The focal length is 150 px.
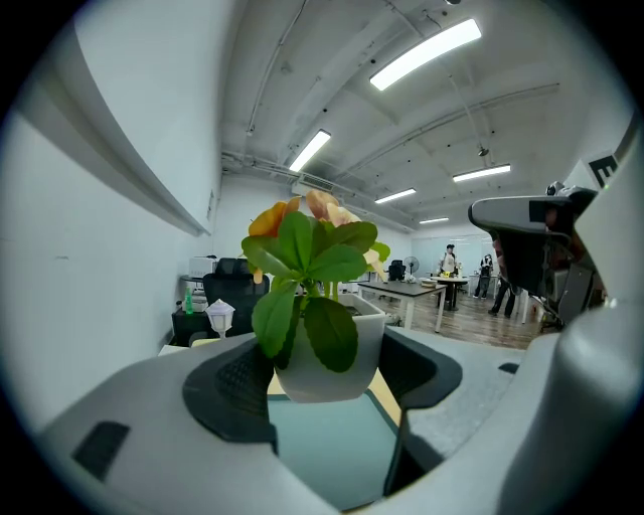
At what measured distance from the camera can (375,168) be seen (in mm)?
3814

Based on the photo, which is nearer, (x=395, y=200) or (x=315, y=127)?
(x=315, y=127)

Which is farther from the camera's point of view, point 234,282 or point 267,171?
point 267,171

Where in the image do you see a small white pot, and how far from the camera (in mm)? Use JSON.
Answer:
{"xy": [366, 354], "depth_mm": 94}

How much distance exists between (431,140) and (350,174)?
6.997 feet

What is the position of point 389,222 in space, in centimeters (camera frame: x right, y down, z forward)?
(281.4, -141.9, 613.7)

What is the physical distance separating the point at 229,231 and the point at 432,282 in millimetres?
4199

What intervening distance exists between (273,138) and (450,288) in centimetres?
519.7

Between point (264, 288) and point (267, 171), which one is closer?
point (264, 288)

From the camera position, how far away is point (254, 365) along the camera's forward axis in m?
0.090

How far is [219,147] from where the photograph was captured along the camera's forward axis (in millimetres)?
2143

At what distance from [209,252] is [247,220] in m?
1.196

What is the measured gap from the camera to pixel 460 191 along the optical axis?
426.0cm

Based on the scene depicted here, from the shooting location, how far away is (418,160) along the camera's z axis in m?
3.216

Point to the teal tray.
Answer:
(342,454)

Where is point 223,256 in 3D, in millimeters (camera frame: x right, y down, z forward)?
(-2418, 23, 3324)

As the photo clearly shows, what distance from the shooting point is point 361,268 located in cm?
9.4

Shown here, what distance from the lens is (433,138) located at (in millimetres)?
2353

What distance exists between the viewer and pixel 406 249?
7425 millimetres
